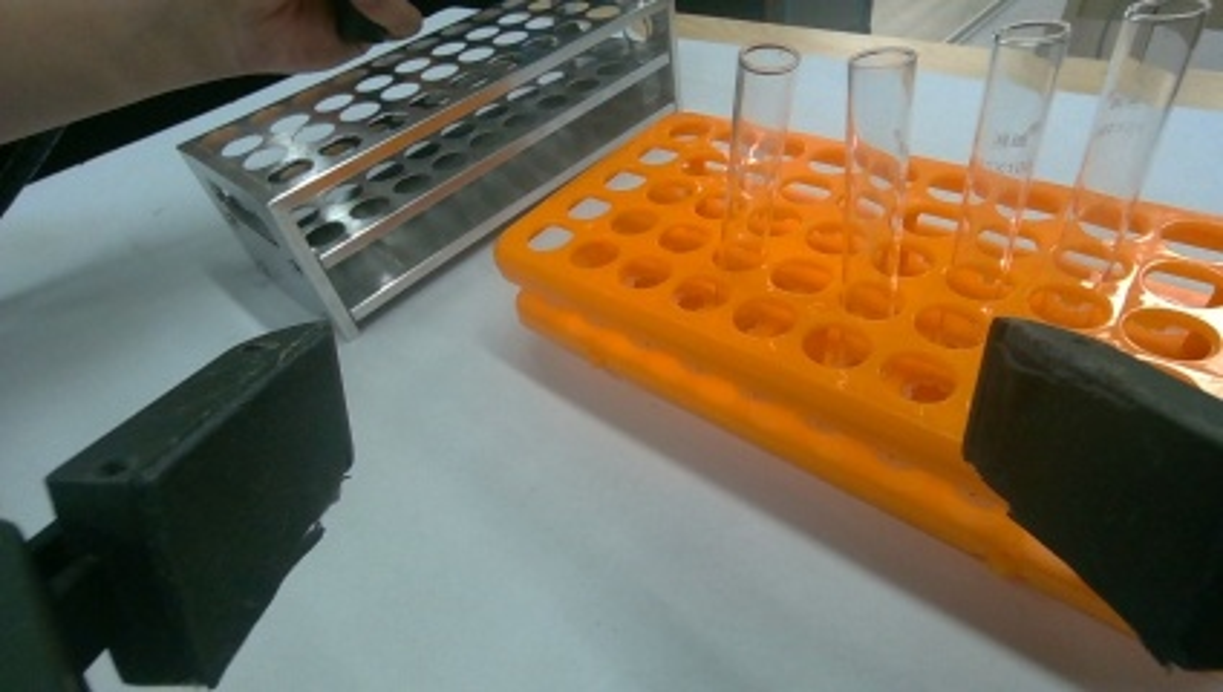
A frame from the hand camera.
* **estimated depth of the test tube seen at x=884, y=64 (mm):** 143
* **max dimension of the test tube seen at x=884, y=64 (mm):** 72
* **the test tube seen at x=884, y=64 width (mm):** 15
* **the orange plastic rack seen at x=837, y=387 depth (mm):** 162
